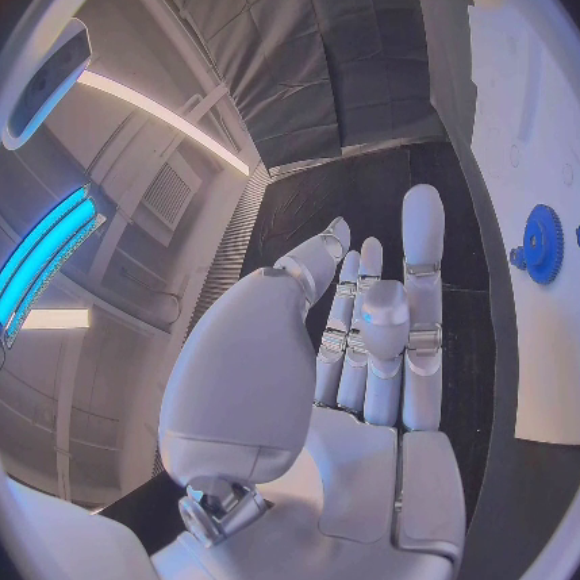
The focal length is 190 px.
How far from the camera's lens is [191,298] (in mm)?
1540

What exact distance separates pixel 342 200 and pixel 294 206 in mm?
335

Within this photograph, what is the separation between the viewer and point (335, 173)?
107.9 cm

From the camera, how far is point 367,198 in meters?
0.885

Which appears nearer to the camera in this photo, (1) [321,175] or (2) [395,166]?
(2) [395,166]

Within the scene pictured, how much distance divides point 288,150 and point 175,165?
1.288 metres

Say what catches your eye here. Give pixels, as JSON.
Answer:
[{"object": "gear", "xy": [542, 242]}]

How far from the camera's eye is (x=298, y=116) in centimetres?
99.8

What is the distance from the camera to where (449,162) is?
0.677 metres

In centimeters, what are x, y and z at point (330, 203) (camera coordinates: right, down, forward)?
(23.0, -40.4, 100.1)

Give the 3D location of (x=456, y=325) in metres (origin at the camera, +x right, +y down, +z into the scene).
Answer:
(0.647, 0.103, 0.527)

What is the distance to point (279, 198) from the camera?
1290 mm

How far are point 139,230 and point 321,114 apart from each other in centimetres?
173.5

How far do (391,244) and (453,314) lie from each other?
1.187 ft

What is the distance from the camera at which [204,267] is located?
5.476 feet

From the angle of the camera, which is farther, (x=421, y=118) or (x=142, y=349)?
(x=142, y=349)

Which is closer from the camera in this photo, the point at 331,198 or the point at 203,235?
the point at 331,198

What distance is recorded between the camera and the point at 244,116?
1.086 meters
